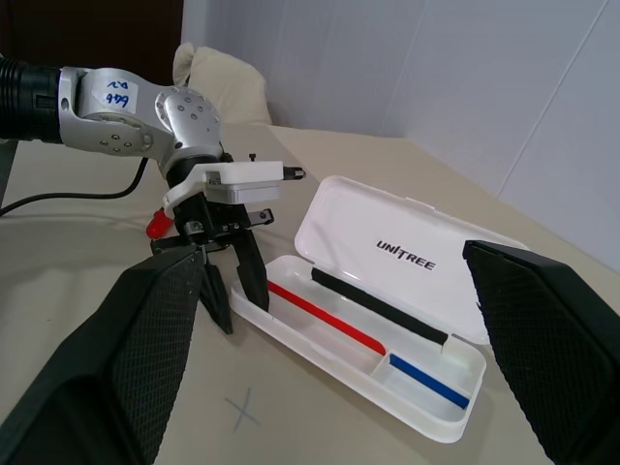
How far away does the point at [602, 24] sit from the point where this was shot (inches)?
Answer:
Maybe 23.0 inches.
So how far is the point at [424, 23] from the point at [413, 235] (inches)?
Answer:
Estimated: 28.5 inches.
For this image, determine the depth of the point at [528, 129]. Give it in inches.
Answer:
About 27.1 inches from the camera.
